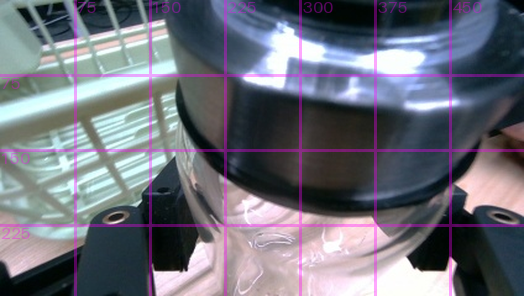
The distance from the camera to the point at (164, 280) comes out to 19.5 centimeters.
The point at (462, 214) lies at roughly 7.4 centimeters from the camera.
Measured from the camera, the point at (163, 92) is 11.1 centimeters away.
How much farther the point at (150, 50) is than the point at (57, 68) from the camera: 4.3 centimeters.
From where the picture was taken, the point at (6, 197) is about 11.6 centimeters away.
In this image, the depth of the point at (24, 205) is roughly 13.6 centimeters.
